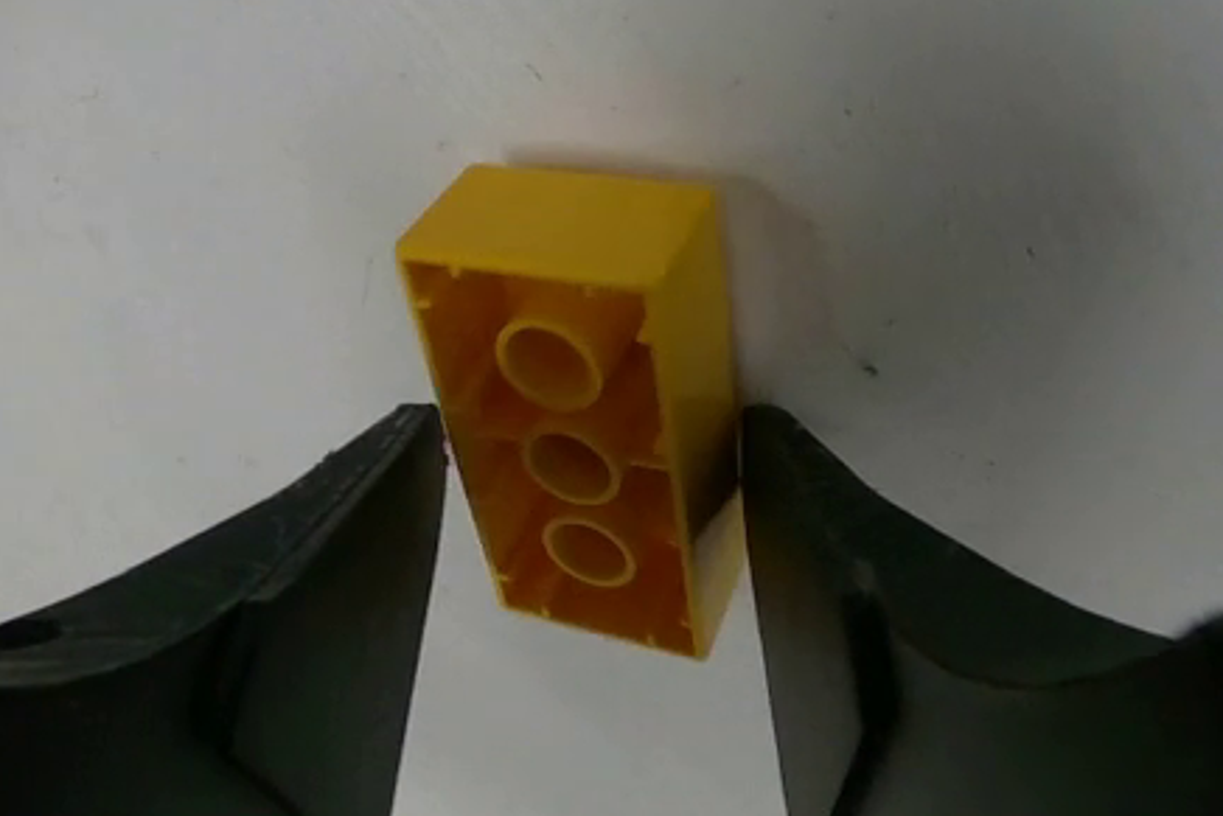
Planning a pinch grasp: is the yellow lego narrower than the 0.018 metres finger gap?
no
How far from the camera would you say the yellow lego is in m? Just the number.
0.116
